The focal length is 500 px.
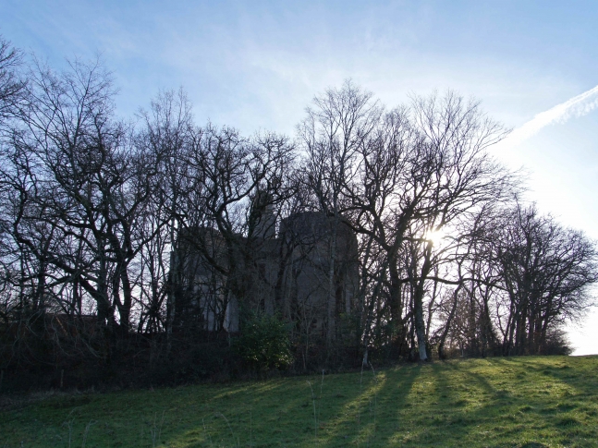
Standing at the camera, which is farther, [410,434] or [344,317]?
[344,317]

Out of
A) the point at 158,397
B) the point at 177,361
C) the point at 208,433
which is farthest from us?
the point at 177,361

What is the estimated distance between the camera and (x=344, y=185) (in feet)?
92.9

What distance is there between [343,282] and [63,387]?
15233 millimetres

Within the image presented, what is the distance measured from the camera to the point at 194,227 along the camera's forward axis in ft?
89.9

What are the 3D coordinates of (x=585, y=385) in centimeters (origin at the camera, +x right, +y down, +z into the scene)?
(760, 429, 1295)

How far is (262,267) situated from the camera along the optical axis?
29.0 m

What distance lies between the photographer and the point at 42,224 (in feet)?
77.1

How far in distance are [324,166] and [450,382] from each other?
1483cm

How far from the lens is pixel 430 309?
30089 mm

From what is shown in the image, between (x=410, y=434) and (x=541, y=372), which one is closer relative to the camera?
(x=410, y=434)

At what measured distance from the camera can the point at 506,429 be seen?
9.16m

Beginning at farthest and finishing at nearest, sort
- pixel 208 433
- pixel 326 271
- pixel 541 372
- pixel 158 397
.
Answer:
1. pixel 326 271
2. pixel 158 397
3. pixel 541 372
4. pixel 208 433

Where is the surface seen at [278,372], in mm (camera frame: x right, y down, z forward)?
(-936, 6892, 22987)

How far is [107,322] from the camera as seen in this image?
25288mm

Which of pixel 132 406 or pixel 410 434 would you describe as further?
pixel 132 406

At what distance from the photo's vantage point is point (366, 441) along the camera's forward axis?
9.48m

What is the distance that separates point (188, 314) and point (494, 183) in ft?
58.3

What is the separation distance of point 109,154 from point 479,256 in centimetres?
1951

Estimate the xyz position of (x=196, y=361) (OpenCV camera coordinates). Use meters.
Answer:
(-4.94, 6.64, 24.05)

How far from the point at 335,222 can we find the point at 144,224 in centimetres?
1027

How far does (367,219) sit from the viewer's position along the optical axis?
2963 centimetres

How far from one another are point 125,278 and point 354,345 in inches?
478
